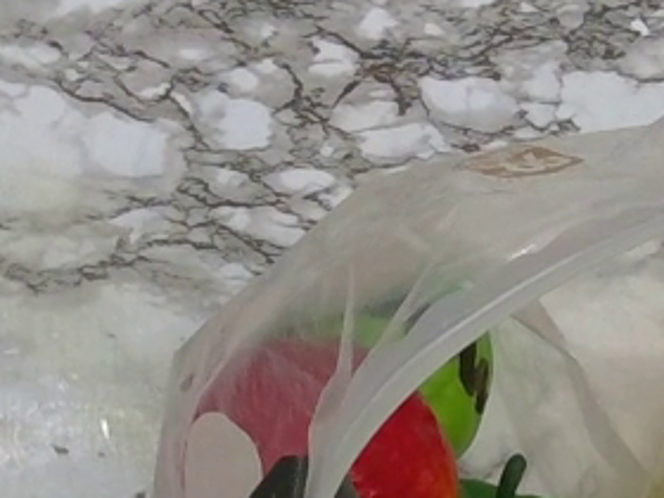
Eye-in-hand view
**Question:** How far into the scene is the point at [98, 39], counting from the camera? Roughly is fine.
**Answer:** The point at [98, 39] sits about 15 inches away.

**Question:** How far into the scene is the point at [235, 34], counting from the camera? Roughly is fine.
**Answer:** The point at [235, 34] sits about 15 inches away.

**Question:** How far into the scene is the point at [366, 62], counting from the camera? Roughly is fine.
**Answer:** The point at [366, 62] sits about 15 inches away.

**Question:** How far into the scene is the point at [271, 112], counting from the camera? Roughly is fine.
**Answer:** The point at [271, 112] sits about 15 inches away.

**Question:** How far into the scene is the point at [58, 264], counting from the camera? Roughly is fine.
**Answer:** The point at [58, 264] sits about 14 inches away.

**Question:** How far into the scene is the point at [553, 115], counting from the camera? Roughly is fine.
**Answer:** The point at [553, 115] sits about 15 inches away.

